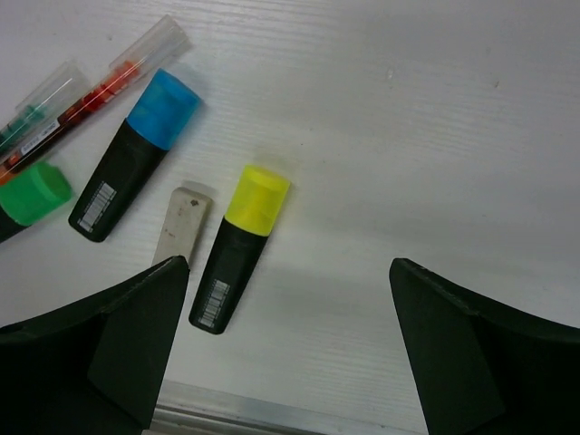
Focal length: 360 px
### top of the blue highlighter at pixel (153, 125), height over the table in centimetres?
1.5

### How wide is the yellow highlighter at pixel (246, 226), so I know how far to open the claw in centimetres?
2.6

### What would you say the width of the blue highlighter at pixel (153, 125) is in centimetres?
2.6

